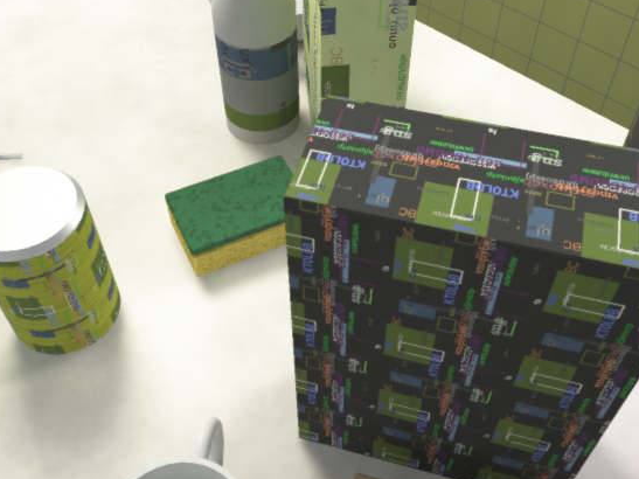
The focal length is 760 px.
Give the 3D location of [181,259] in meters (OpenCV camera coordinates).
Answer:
(-0.101, 0.015, 0.553)

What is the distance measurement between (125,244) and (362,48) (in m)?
0.226

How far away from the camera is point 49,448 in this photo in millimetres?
460

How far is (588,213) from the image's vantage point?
28.9 centimetres

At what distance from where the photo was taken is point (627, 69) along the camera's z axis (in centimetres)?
90.8

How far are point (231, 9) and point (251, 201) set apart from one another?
137mm

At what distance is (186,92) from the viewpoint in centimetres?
67.2

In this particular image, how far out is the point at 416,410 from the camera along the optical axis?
1.298 feet

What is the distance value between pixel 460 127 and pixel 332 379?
0.151m

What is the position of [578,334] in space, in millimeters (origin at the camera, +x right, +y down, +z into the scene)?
(105, 39, 309)

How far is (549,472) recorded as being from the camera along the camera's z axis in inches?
15.99

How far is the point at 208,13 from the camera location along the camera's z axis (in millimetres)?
749

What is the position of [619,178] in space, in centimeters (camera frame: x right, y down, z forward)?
(11.8, -2.4, 30.1)

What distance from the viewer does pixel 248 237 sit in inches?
21.04

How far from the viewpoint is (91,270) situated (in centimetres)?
46.5
